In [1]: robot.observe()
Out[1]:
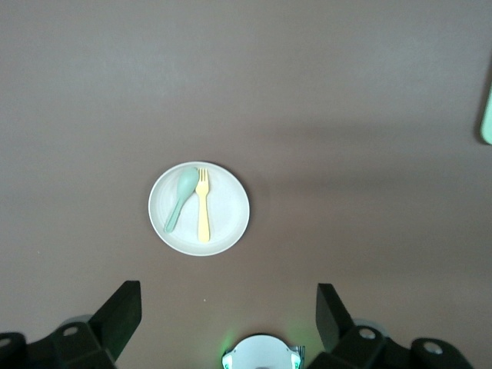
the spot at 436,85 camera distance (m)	0.55
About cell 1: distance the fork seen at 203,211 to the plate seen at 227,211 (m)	0.05
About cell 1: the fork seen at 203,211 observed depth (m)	0.61
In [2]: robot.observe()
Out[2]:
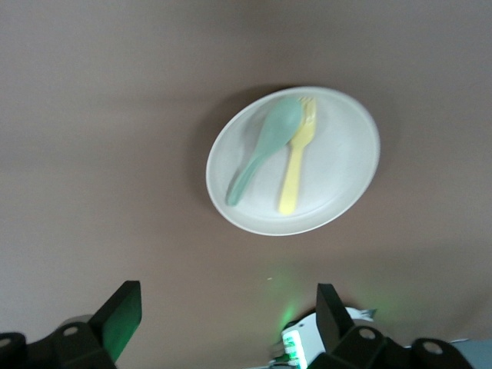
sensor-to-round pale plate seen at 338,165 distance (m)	0.37
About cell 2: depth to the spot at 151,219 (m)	0.39
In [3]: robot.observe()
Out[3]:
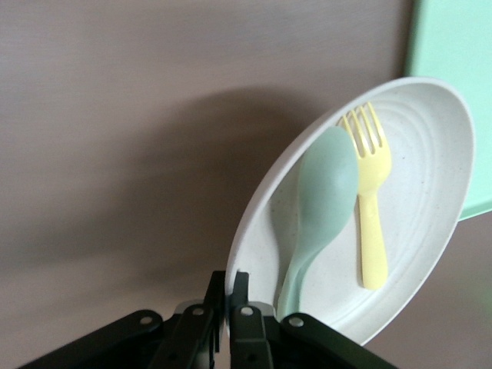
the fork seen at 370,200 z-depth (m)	0.19
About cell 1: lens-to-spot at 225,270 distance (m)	0.66
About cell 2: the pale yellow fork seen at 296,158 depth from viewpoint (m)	0.35
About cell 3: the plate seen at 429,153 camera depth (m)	0.19
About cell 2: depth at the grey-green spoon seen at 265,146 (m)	0.33
